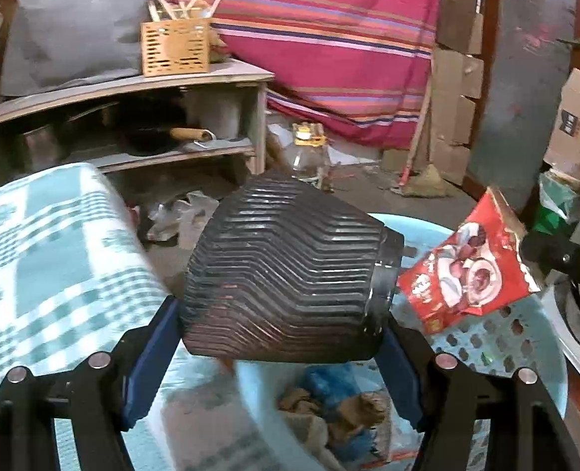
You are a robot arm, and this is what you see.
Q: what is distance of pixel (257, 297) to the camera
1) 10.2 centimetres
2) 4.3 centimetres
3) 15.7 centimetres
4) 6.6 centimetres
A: 1
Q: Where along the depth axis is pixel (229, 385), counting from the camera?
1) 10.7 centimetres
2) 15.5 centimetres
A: 2
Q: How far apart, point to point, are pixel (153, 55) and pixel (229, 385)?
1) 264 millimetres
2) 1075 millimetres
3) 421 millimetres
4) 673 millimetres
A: 4
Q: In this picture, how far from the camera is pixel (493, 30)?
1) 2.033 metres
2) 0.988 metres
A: 2
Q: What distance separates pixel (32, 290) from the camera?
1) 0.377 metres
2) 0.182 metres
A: 2
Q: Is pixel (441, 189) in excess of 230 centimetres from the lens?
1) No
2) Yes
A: 1
